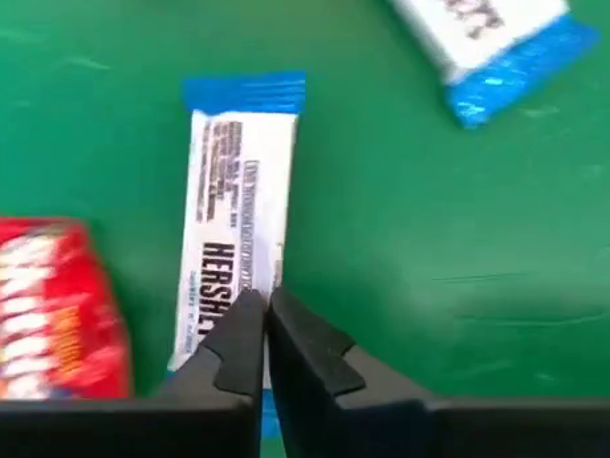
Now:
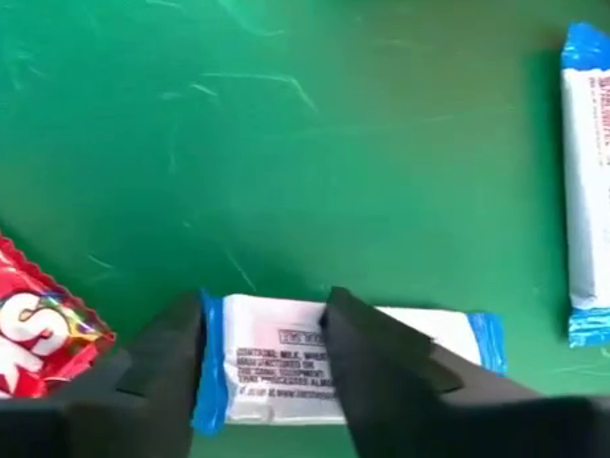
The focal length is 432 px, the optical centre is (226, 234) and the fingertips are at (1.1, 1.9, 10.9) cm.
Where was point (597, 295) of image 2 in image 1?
[456, 59]
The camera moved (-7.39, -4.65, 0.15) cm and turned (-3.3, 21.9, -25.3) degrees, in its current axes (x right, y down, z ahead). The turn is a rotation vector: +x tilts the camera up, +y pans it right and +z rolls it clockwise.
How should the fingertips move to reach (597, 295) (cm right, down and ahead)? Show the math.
Match in image 1: (456, 59)
Lens distortion: small
Without the rotation = (456, 59) rotated by (3.3, -21.9, 25.3) degrees = (328, 125)
Shift in x = 328 - 597 = -269 px
Pixels from centre = 328 - 226 = 102 px
Depth = (focal length · move right - pixels from centre · move ahead) / shift = (432 · (-7.39) - 102 · 0.15) / (-269) = (-3192.48 - 15.3) / (-269) = -3207.78 / (-269) = 11.9 cm
Right of the camera = (x - centre x) · depth / focal length = (597 - 226) · 11.9 / 432 = 10.2 cm
Down from the camera = (y - centre y) · depth / focal length = (295 - 234) · 11.9 / 432 = 1.7 cm
From the fingertips = (right, down, depth) - fingertips = (10.2, 1.7, 11.9) - (1.1, 1.9, 10.9) = (9.1, -0.2, 1.0) cm
Would the fingertips close on that exact spot? no
